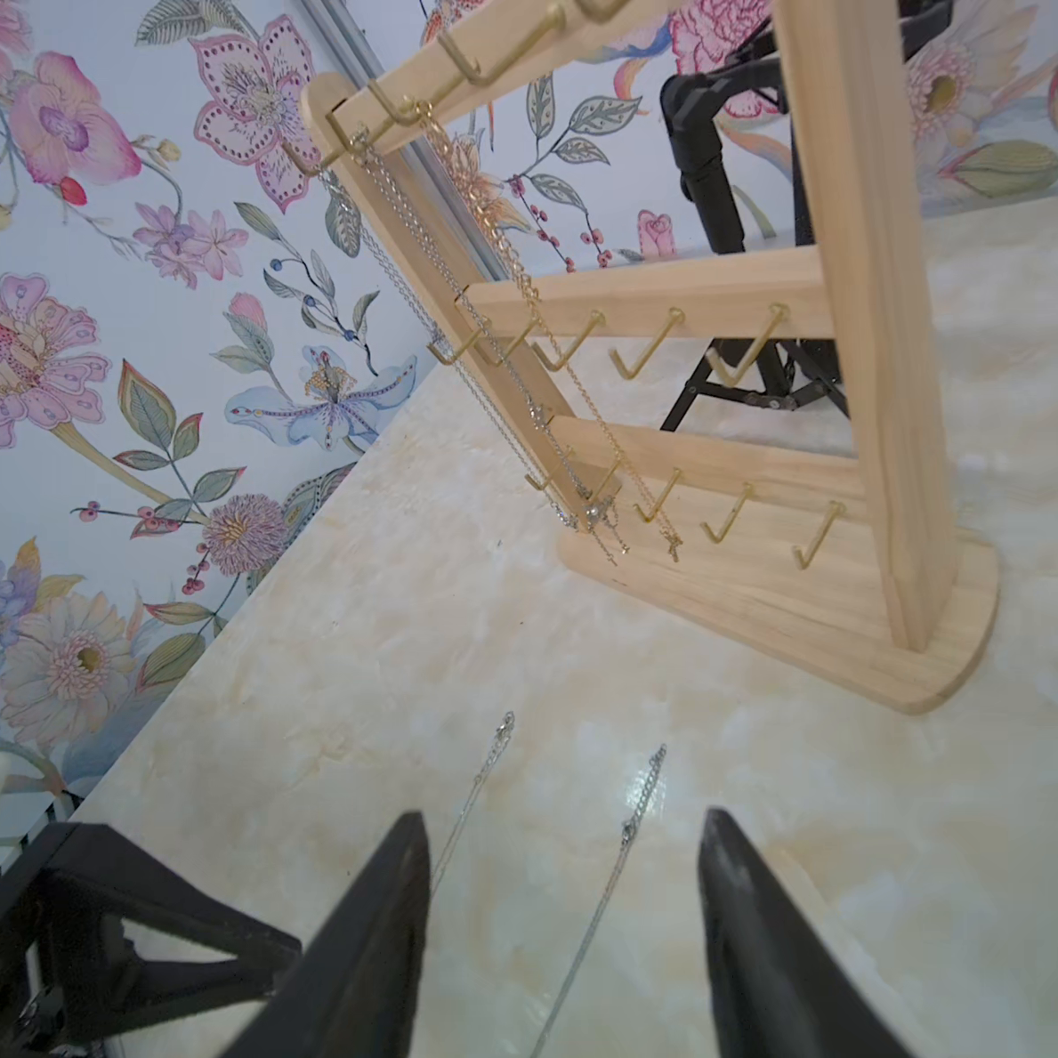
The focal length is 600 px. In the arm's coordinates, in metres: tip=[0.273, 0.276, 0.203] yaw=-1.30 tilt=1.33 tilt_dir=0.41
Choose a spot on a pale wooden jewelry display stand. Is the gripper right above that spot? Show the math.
Pale wooden jewelry display stand: pixel (864, 370)
Where the gripper would land: (834, 1054)
Gap right in the picture ≈ 0.082 m
Gap up in the picture ≈ 0.118 m
Picture right, in the arm's axes = (cos(yaw), sin(yaw)) = (cos(-1.30), sin(-1.30)) = (0.267, -0.964)
Picture up, in the arm's axes = (-sin(yaw), cos(yaw)) = (0.964, 0.267)
Move = gap right · picture right + gap up · picture up = 0.082 · (0.267, -0.964) + 0.118 · (0.964, 0.267) = (0.136, -0.048) m
Goal = tip + move = (0.273, 0.276) + (0.136, -0.048) = (0.409, 0.228) m
Length of the move = √(0.136² + (-0.048)²) = 0.144 m
Lined up (within 0.02 m)? 0.144 ≥ 0.02, so no
